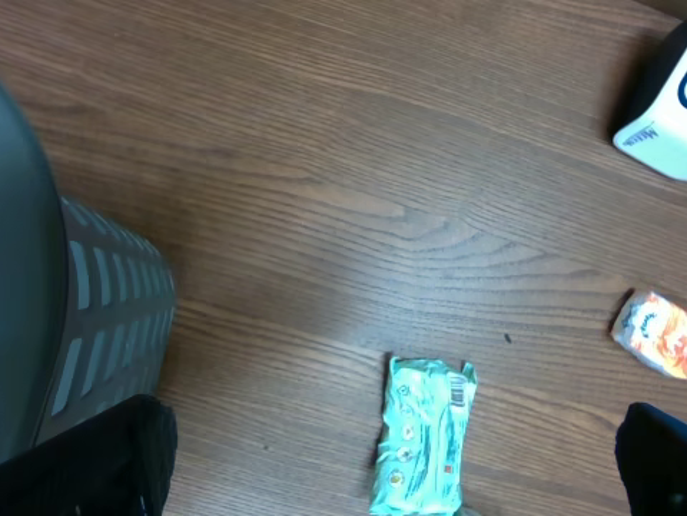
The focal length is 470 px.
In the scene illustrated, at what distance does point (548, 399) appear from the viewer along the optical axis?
394mm

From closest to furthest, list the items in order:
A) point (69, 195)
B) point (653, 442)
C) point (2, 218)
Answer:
point (653, 442)
point (2, 218)
point (69, 195)

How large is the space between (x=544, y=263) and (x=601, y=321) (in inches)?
3.03

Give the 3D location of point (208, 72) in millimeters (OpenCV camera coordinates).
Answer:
(-109, -151, 390)

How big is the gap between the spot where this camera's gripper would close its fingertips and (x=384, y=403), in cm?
30.5

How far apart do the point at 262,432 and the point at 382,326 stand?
129 millimetres

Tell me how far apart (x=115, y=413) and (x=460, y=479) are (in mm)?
370

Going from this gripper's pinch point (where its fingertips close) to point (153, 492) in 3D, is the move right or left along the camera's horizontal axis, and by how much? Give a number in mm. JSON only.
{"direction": "left", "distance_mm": 47}

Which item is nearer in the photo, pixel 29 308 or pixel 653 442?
pixel 653 442

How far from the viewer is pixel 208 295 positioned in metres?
0.384

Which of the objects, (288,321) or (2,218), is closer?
(2,218)

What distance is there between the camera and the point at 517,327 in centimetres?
39.5

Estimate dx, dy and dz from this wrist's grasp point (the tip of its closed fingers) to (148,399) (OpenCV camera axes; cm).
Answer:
(-4.8, -0.6, 0.2)

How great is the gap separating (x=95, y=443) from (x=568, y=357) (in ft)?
1.324

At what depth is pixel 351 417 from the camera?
1.265 feet

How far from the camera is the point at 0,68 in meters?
0.383

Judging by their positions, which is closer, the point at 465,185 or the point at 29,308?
the point at 29,308

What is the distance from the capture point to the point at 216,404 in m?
0.381

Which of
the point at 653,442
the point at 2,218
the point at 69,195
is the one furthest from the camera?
the point at 69,195

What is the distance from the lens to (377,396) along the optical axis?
0.387 meters

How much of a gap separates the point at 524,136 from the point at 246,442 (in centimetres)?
35.1

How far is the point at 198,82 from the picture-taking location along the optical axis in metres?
0.389

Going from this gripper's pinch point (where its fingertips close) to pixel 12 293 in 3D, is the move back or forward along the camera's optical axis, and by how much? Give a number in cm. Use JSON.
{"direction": "forward", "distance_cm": 1.9}

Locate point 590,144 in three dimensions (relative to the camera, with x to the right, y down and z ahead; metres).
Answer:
(0.227, -0.105, 0.404)

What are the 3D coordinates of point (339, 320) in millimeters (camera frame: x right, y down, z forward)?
(-2, 52, 388)

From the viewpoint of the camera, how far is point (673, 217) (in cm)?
40.6
